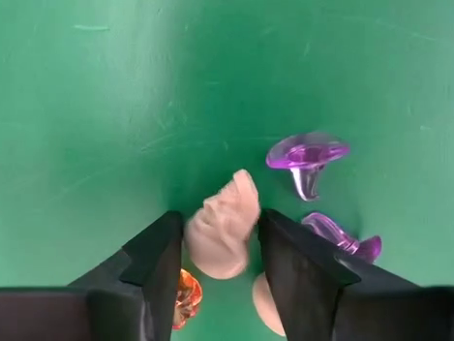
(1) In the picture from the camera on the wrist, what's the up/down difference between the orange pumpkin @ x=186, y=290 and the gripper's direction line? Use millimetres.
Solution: down: 18 mm
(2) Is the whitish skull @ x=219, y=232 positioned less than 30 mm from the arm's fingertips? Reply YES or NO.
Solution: YES
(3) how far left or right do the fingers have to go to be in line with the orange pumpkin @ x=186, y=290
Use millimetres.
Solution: left: 11 mm
